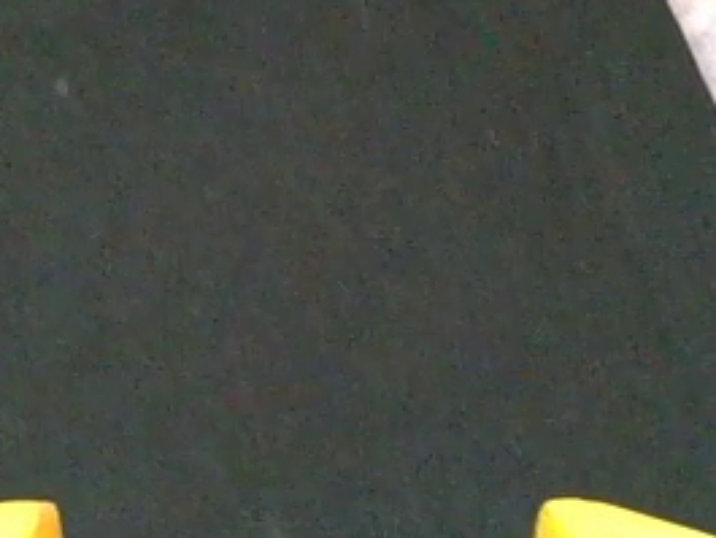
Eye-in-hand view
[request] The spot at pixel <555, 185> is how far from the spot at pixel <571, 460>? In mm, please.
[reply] 47
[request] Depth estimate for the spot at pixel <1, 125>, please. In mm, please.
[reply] 195
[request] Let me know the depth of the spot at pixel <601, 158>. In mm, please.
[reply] 178
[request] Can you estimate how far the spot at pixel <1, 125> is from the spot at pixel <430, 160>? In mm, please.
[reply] 82
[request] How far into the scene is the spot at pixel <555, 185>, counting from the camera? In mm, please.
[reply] 180
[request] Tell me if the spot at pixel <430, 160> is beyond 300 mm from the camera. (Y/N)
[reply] N
